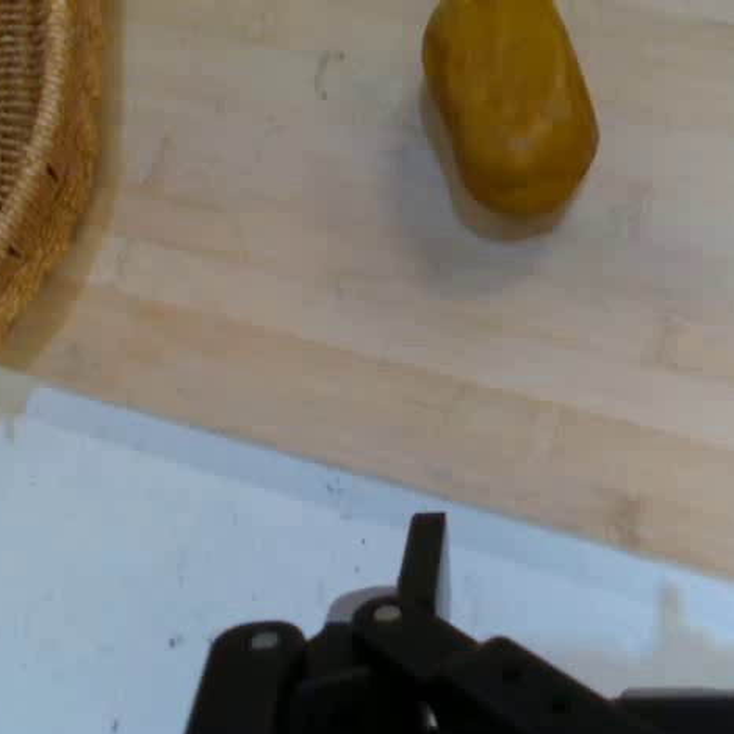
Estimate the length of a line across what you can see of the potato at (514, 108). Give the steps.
True span ≈ 5.6 cm
Edges: (441, 127), (587, 90)
Span in the image = sqrt((587 - 441)^2 + (127 - 90)^2) = 151 px
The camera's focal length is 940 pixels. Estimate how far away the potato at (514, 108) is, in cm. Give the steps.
Depth = focal length * true span / span in the image = 940 * 5.6 / 151 = 34.9 cm
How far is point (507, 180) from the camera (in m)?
0.346
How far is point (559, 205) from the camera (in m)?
0.363
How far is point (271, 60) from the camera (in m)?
0.422
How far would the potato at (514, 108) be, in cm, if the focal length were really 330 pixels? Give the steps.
Depth = focal length * true span / span in the image = 330 * 5.6 / 151 = 12.2 cm
